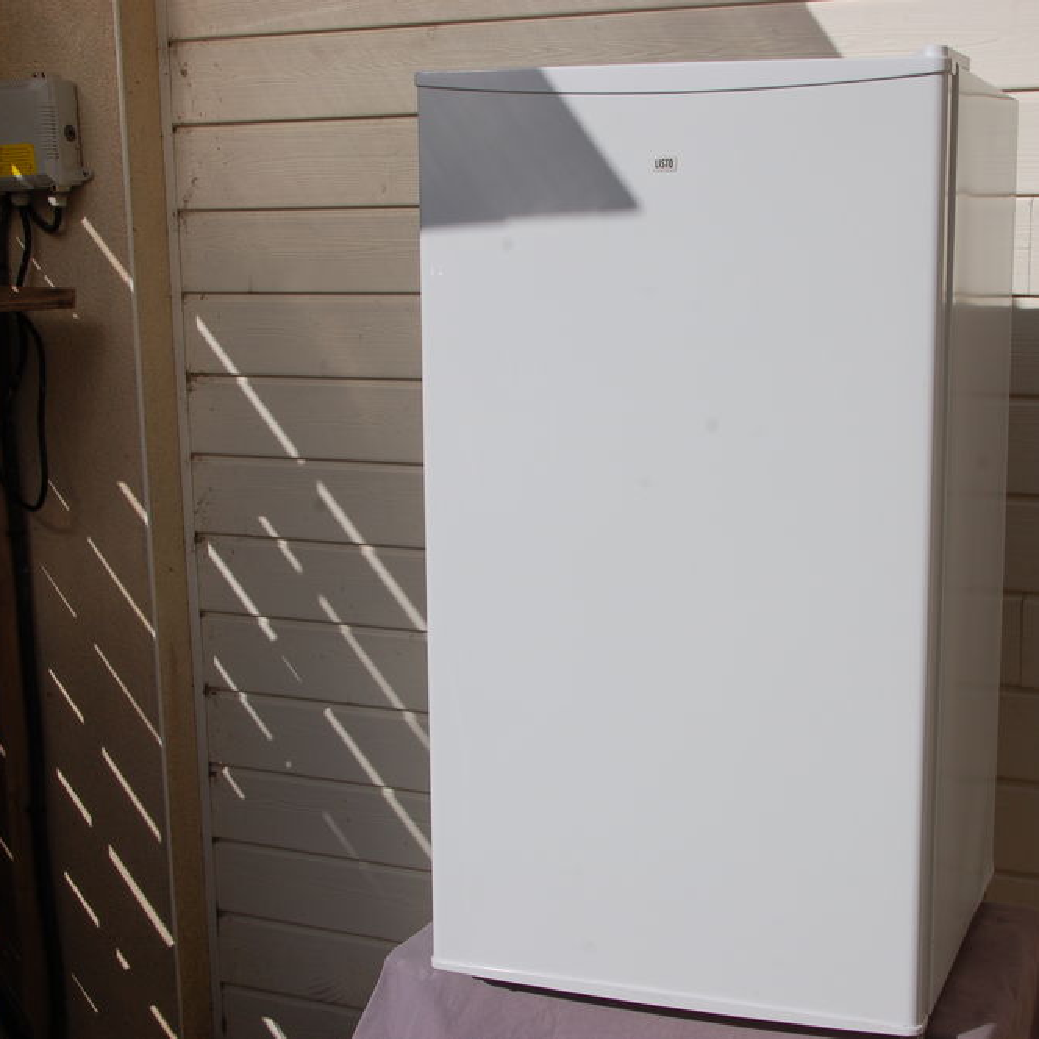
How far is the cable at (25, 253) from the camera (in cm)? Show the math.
Edge pixels: (27, 209), (21, 288)
Real size: about 12.8 cm
Size in the image = sqrt((27 - 21)^2 + (288 - 209)^2) = 79 px
Focal length: about 1690 px
Depth = focal length * real size / size in the image = 1690 * 12.8 / 79 = 273.8 cm
